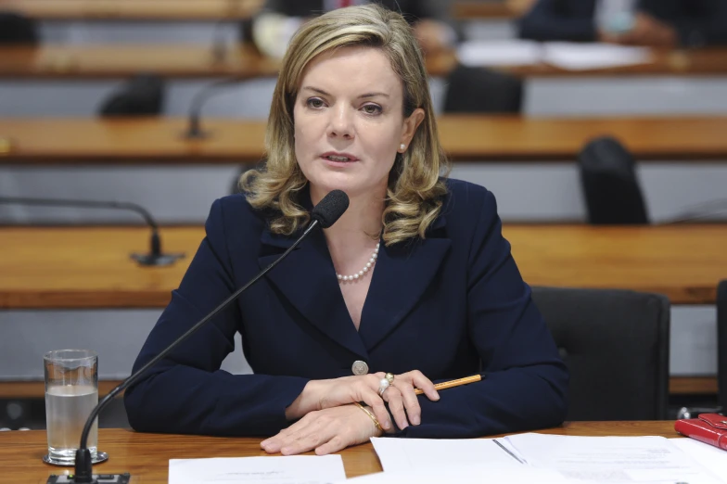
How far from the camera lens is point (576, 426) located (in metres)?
3.36

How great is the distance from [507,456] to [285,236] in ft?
2.82

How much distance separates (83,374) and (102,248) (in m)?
2.47

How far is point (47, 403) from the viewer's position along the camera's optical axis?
3.01 meters

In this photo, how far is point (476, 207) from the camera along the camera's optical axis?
3.89m

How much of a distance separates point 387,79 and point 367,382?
0.59 meters

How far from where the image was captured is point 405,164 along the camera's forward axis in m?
3.92

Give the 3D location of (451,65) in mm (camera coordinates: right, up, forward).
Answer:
(428, 864, 10352)

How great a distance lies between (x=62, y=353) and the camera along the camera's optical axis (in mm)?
3107

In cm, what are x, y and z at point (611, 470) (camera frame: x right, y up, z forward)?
(34, -31, 291)

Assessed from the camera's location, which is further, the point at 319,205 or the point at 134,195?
the point at 134,195

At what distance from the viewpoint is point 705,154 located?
24.6ft

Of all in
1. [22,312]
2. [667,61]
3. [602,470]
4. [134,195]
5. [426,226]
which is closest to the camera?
[602,470]

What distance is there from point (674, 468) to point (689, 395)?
220cm

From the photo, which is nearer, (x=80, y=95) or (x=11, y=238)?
(x=11, y=238)

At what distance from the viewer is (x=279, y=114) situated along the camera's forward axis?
3859 millimetres

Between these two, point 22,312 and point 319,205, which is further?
point 22,312

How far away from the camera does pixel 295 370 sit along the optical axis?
12.2ft

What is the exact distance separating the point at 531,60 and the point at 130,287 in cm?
578

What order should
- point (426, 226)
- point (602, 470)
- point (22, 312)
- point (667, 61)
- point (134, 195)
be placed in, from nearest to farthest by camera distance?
1. point (602, 470)
2. point (426, 226)
3. point (22, 312)
4. point (134, 195)
5. point (667, 61)

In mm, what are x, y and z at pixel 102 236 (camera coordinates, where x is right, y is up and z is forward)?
(-710, 14, 5758)

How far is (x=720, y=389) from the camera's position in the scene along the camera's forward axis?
429 cm

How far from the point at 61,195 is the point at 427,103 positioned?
4.10 meters
